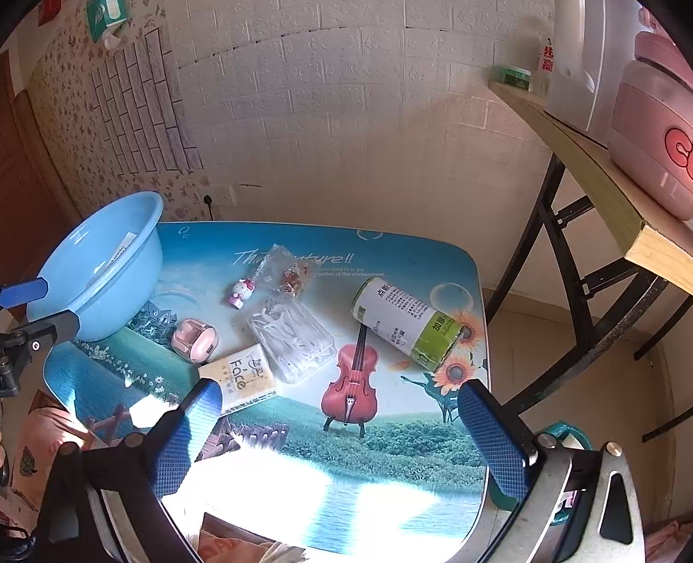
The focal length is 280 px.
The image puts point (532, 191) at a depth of 0.606 metres.
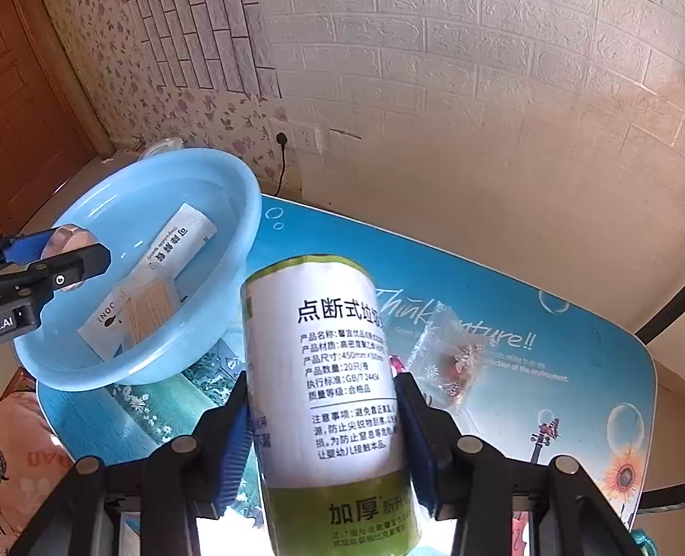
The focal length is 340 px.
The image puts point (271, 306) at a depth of 0.101 metres.
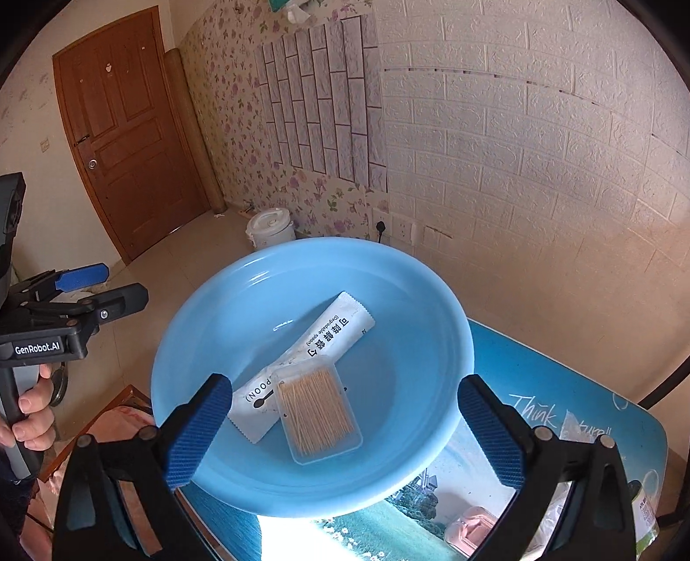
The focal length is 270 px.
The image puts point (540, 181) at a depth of 0.467 metres.
